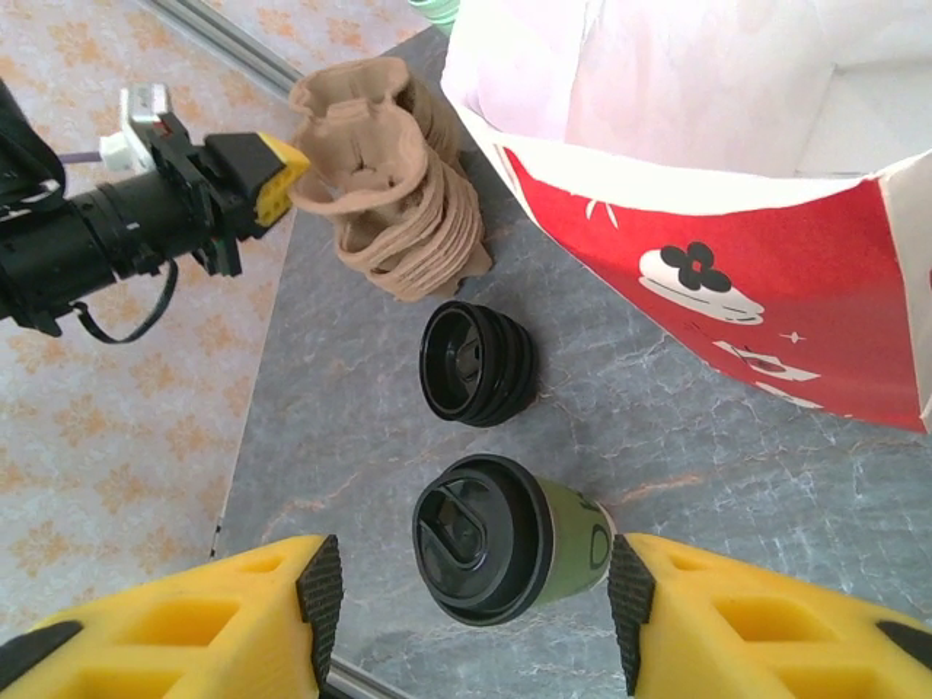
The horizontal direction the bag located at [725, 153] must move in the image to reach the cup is left.
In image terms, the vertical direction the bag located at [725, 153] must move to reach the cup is down.
